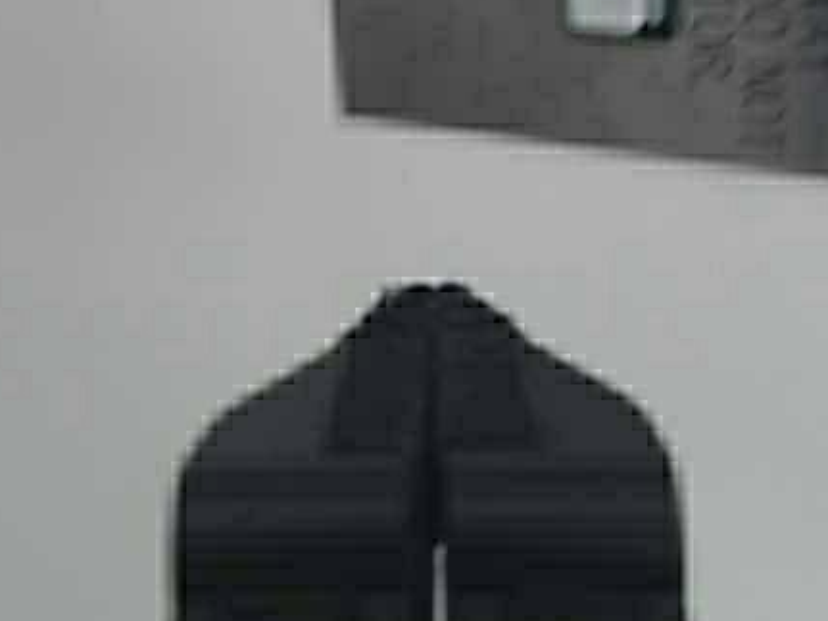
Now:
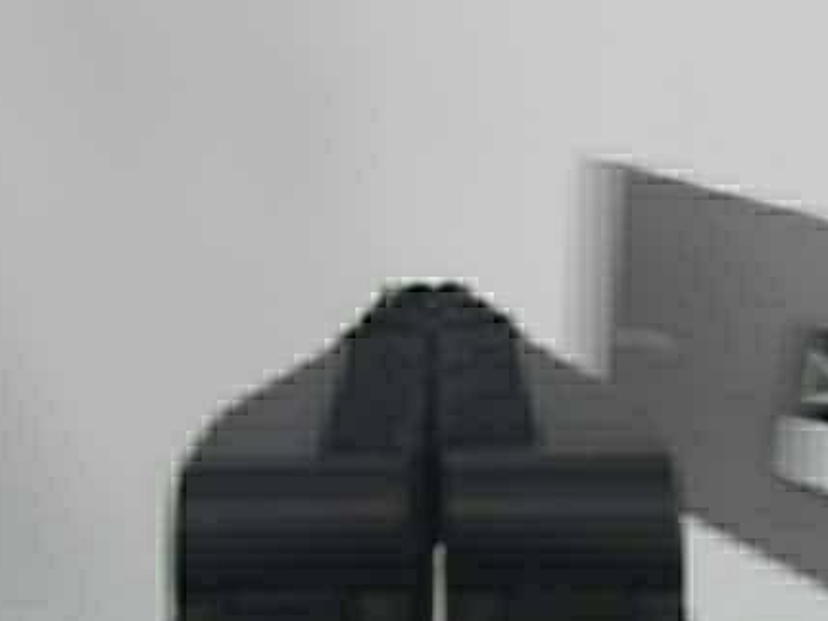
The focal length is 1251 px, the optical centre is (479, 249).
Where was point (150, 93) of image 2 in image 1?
out of view
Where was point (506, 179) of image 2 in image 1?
out of view
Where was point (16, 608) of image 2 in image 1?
out of view
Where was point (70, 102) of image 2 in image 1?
out of view
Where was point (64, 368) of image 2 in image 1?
out of view
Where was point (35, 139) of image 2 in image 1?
out of view
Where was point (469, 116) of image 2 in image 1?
out of view
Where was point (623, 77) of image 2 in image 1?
out of view
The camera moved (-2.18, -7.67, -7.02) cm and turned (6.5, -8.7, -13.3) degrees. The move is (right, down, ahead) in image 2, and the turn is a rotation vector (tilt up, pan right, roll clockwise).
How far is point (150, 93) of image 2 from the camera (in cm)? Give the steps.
Match in image 1: out of view, so can't triangulate
Estimated depth ≈ 57.4 cm
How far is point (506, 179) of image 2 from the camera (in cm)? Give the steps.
Match in image 1: out of view, so can't triangulate
Estimated depth ≈ 42.4 cm
